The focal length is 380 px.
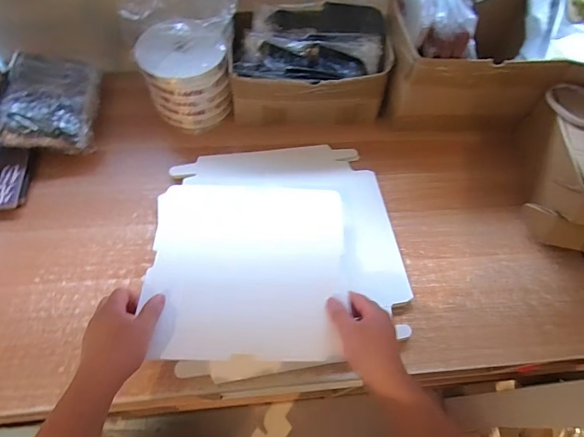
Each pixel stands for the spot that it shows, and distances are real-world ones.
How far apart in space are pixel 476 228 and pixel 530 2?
36.8 centimetres

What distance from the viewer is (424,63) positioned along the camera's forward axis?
1.793 ft

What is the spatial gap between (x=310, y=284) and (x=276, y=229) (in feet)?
0.30

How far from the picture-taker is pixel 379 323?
0.43 m

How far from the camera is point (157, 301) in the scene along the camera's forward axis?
0.45 meters

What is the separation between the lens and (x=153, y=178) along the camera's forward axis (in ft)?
2.07

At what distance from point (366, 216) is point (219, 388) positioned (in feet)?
1.08

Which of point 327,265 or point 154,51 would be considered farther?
point 154,51

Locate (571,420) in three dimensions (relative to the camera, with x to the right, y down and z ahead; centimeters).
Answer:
(77.2, 55.8, 101.7)

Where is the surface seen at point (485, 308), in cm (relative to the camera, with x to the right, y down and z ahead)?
(28.9, 13.3, 55.3)

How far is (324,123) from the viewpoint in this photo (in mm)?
700

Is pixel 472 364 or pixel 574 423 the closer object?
pixel 472 364

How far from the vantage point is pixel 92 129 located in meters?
0.63

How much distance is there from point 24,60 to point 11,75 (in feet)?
0.11

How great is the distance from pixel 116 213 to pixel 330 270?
35.2 centimetres

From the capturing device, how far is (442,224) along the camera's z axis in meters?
0.62

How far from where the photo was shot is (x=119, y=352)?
37.4 centimetres

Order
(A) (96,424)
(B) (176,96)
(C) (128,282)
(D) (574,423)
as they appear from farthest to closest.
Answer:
(D) (574,423) → (B) (176,96) → (C) (128,282) → (A) (96,424)

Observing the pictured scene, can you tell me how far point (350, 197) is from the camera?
616 mm

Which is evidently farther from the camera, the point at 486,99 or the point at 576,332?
the point at 486,99

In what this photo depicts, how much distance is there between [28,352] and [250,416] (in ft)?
2.76

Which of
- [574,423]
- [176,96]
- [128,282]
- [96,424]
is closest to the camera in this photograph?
[96,424]

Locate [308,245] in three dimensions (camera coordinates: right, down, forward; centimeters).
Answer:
(2.3, 3.8, 52.1)
